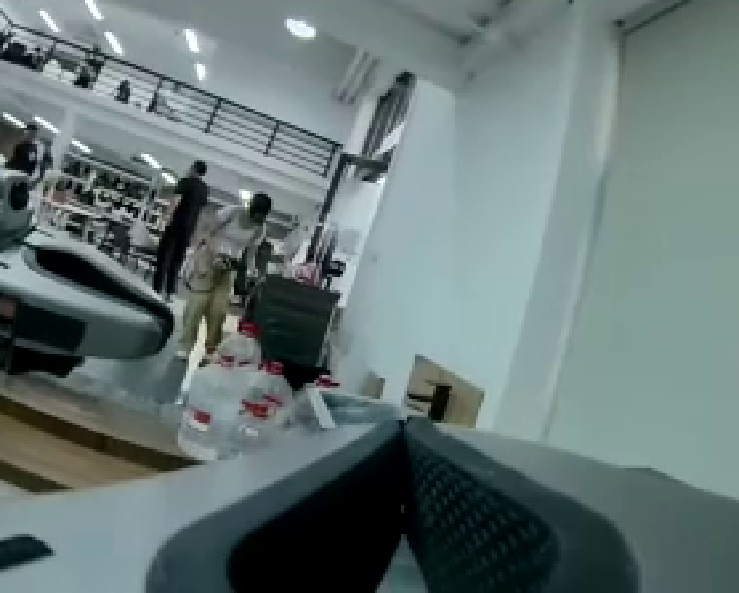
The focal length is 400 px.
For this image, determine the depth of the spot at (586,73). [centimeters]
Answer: roughly 124.5 cm
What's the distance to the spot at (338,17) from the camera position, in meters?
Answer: roughly 1.966 m
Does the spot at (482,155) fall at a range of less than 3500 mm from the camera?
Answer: yes
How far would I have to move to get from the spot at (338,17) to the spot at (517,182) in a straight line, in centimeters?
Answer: roughly 148.4 cm
